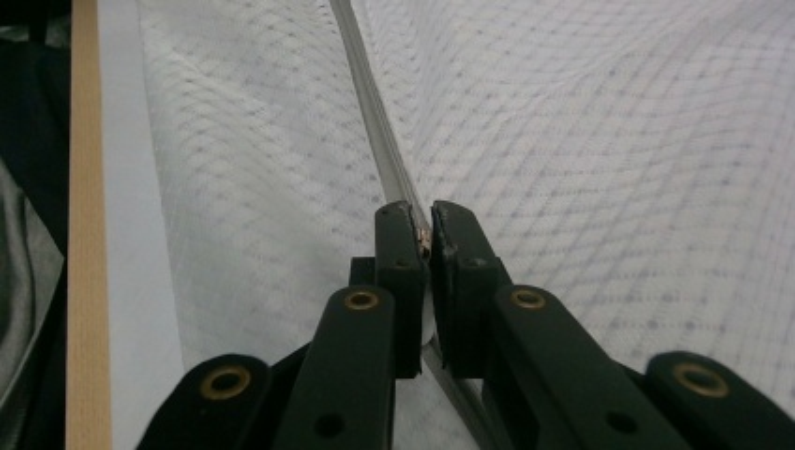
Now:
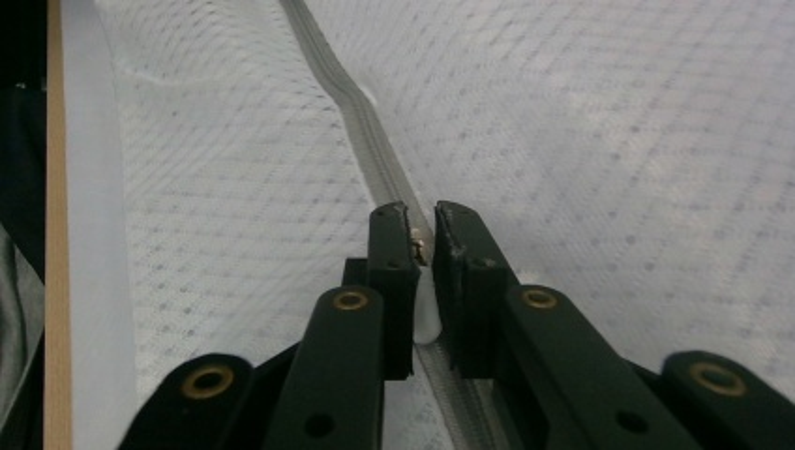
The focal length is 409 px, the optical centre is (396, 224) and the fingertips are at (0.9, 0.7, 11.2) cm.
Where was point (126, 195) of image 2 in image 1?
[162, 169]
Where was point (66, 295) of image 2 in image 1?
[99, 260]
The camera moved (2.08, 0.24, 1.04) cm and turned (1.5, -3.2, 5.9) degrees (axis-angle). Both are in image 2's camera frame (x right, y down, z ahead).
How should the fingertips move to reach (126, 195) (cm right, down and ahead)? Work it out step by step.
In image 1: (162, 169)
Lens distortion: small
Without the rotation = (162, 169) rotated by (-1.5, 3.2, -5.9) degrees = (188, 204)
Shift in x = 188 - 126 = 62 px
Pixels from centre = 188 - 396 = -208 px
Depth = (focal length * move right - pixels from centre * move ahead) / shift = (409 * 2.08 - (-208) * 1.04) / 62 = (850.72 - (-216.32)) / 62 = 1067.04 / 62 = 17.2 cm
Right of the camera = (x - centre x) * depth / focal length = (126 - 396) * 17.2 / 409 = -11.4 cm
Down from the camera = (y - centre y) * depth / focal length = (195 - 224) * 17.2 / 409 = -1.2 cm
Offset = (right, down, depth) - fingertips = (-11.4, -1.2, 17.2) - (0.9, 0.7, 11.2) = (-12.3, -1.9, 6.0) cm
Between the fingers? no
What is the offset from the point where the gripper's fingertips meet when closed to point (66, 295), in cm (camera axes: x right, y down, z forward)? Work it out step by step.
In image 1: (99, 260)
Lens distortion: small
Without the rotation = (99, 260) rotated by (-1.5, 3.2, -5.9) degrees = (137, 297)
Shift in x = 137 - 66 = 71 px
Pixels from centre = 137 - 396 = -259 px
Depth = (focal length * move right - pixels from centre * move ahead) / shift = (409 * 2.08 - (-259) * 1.04) / 71 = (850.72 - (-269.36)) / 71 = 1120.08 / 71 = 15.8 cm
Right of the camera ~ -12.9 cm
Down from the camera ~ 2.8 cm
Offset = (right, down, depth) - fingertips = (-12.9, 2.8, 15.8) - (0.9, 0.7, 11.2) = (-13.8, 2.1, 4.6) cm
Between the fingers? no
